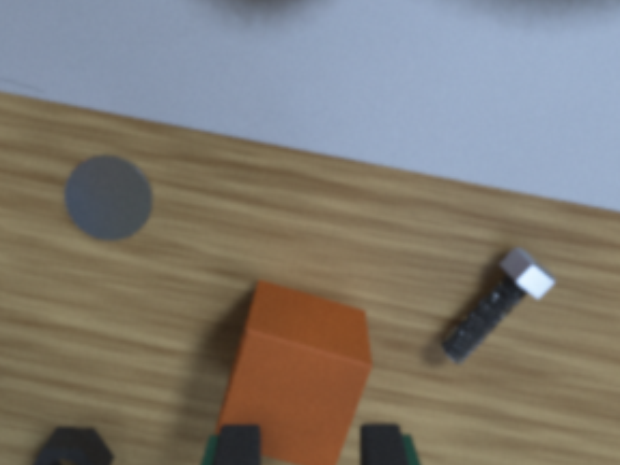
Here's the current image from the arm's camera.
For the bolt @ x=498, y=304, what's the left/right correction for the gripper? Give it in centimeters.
right 4.9
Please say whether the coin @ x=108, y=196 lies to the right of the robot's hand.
No
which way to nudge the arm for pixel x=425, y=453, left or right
right
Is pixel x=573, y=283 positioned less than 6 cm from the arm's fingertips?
No
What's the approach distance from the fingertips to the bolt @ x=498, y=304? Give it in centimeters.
6.1
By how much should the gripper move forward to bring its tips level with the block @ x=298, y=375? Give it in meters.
0.043
